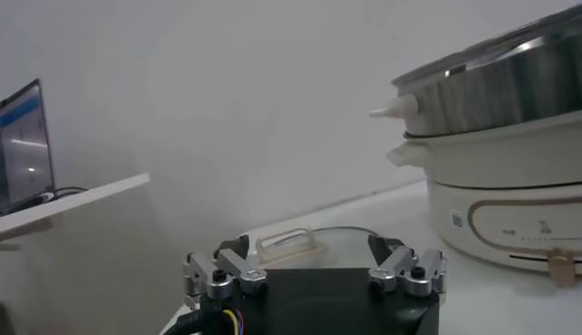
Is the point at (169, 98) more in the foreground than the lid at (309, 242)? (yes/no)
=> no
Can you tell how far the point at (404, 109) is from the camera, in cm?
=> approximately 34.3 cm
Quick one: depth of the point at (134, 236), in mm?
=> approximately 828 mm
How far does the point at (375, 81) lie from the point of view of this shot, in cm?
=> approximately 67.0 cm
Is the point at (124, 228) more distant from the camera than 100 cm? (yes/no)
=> no
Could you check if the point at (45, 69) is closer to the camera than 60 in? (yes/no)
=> yes
